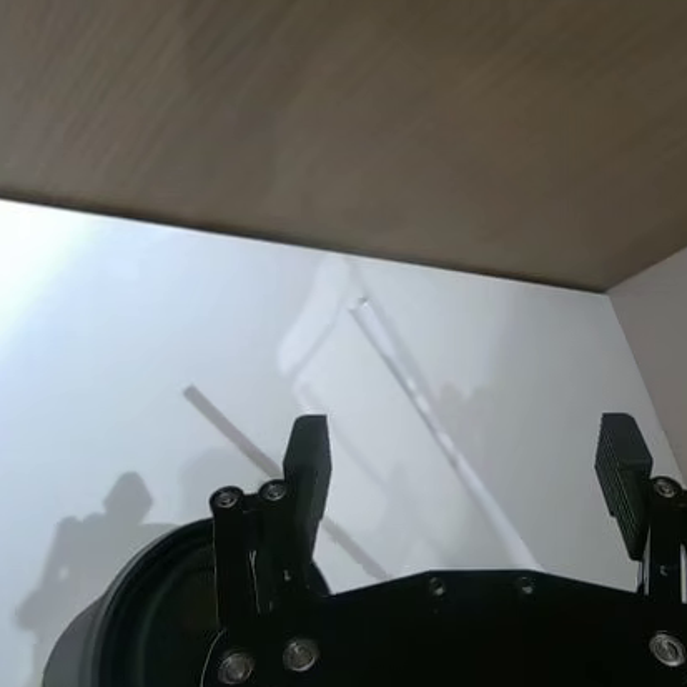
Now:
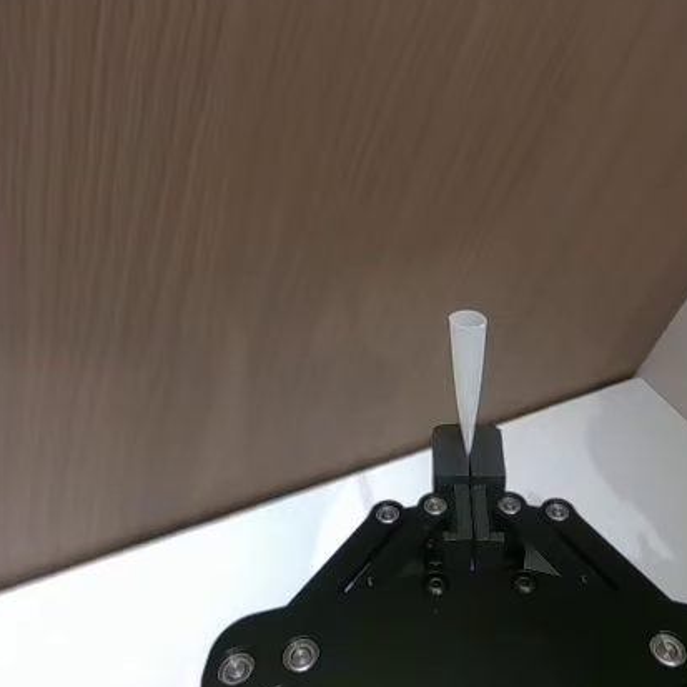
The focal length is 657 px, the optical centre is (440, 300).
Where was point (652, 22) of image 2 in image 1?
out of view
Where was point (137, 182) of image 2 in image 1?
out of view
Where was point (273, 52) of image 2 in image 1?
out of view
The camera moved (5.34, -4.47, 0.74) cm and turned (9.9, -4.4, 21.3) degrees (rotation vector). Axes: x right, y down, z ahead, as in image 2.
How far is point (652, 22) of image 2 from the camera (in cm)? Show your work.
Same point in image 1: out of view, so can't triangulate
Depth ≈ 35.0 cm
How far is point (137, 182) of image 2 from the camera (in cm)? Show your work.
Same point in image 1: out of view, so can't triangulate
Depth ≈ 24.7 cm
